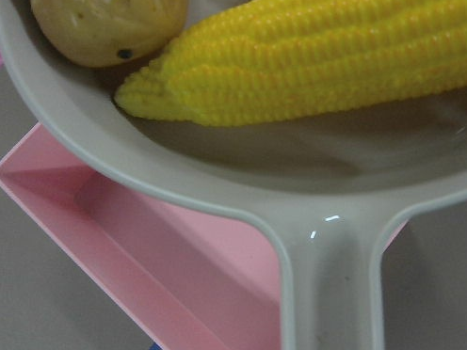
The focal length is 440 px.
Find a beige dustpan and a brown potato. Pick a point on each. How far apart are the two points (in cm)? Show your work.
Beige dustpan: at (328, 327), depth ≈ 11.1 cm
Brown potato: at (103, 7), depth ≈ 12.8 cm
Difference across the image ≈ 11.0 cm
Depth difference = 12.8 − 11.1 = 1.7 cm
Total distance = √(difference across the image² + depth difference²) = √(11.0² + 1.7²) = 11.1 cm
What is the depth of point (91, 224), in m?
0.464
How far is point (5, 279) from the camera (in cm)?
47.7
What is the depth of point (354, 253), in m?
0.113
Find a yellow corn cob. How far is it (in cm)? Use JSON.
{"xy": [374, 44], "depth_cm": 11.2}
